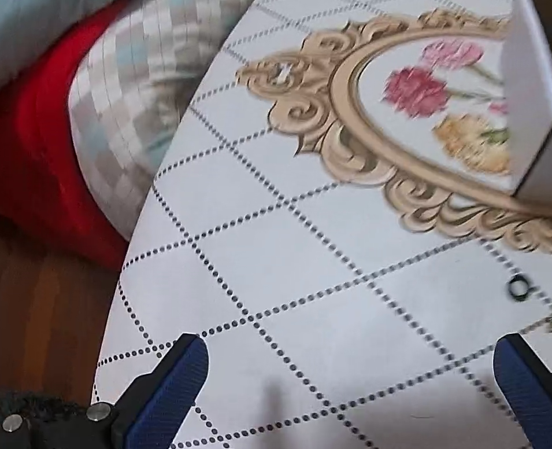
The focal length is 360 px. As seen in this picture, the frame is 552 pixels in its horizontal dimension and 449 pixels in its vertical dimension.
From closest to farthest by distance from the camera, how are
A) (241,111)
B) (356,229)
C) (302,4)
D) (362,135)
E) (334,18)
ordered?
(356,229) < (362,135) < (241,111) < (334,18) < (302,4)

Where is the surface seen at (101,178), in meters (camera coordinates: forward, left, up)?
(0.301, 0.165, 0.042)

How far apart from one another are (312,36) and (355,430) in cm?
27.9

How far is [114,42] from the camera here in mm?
288

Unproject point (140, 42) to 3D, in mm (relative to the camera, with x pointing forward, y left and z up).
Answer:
(293, 139, 171)

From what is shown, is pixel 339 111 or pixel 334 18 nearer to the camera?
pixel 339 111

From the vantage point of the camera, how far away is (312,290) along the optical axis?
0.179m

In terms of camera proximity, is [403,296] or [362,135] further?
[362,135]

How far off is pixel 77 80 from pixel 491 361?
379 mm

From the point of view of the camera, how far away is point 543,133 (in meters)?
0.119

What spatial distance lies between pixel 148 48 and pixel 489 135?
0.987ft

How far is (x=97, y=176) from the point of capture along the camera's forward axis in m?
0.301

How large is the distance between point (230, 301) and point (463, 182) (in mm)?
146

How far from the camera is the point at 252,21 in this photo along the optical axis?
0.966 ft

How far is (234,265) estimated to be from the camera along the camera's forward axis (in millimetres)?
198

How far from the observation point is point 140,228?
8.97 inches

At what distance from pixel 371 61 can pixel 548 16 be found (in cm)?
13.3

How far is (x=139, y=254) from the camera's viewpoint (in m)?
0.220

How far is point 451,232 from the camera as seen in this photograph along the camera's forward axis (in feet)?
0.555

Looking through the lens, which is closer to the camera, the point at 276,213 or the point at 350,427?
the point at 350,427

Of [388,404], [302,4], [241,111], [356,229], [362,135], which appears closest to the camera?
[388,404]

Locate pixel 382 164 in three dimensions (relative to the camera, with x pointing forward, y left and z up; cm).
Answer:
(19.7, -6.1, 3.5)

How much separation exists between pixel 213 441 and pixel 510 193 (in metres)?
0.213
